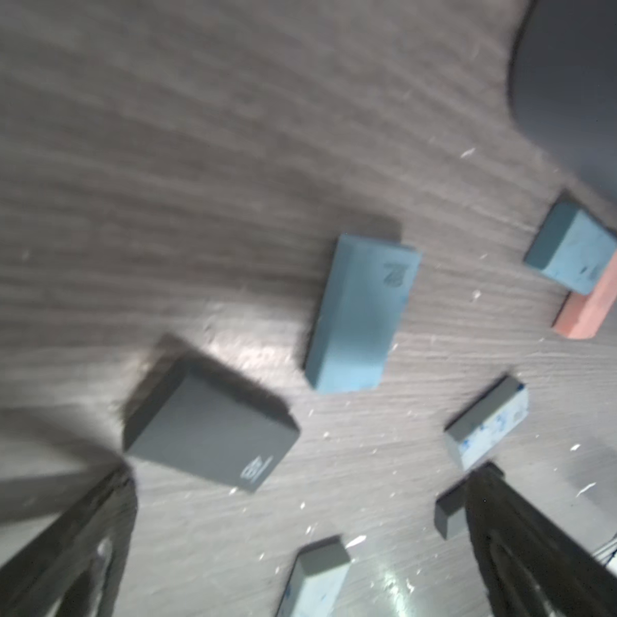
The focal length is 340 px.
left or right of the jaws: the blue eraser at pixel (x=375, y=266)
right

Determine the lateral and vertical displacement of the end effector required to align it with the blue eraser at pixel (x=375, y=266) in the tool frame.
right: 2.2 centimeters, up: 5.3 centimeters

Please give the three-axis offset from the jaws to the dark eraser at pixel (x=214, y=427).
left: 2.1 centimeters, up: 1.7 centimeters, forward: 0.6 centimeters

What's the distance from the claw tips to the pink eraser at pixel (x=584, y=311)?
approximately 15.8 centimeters

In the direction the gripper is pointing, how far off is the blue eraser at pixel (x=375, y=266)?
approximately 2.4 centimeters

